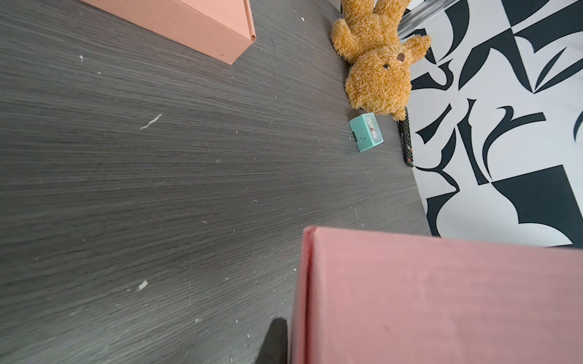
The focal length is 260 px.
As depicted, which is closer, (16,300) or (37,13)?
(16,300)

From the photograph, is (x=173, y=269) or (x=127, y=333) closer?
(x=127, y=333)

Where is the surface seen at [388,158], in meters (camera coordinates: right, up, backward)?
(0.224, 0.050, -0.594)

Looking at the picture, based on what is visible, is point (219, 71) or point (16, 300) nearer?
point (16, 300)

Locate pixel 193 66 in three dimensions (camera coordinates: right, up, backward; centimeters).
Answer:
(-9.5, 10.6, -25.7)

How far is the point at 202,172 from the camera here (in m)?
0.233

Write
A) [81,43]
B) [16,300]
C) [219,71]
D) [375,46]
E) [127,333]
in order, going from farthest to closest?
[375,46]
[219,71]
[81,43]
[127,333]
[16,300]

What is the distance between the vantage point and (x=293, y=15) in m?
0.437

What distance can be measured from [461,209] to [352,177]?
447mm

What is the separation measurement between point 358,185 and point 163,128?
12.69 inches

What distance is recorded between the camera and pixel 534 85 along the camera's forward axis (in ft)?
1.964

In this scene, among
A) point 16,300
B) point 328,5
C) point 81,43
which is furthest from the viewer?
point 328,5

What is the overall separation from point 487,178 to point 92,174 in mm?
800

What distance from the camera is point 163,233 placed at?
0.194 metres

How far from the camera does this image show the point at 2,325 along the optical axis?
5.09 inches

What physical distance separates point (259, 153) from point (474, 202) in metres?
0.652

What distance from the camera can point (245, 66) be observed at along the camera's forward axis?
31.4 centimetres

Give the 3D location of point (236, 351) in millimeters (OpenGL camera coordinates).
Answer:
(-45, -130, -211)

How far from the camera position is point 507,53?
0.630m

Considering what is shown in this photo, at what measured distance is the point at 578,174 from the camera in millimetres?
553

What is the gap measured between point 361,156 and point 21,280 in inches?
17.95

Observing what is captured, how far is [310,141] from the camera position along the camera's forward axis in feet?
1.226

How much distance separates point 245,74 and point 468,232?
0.696 m
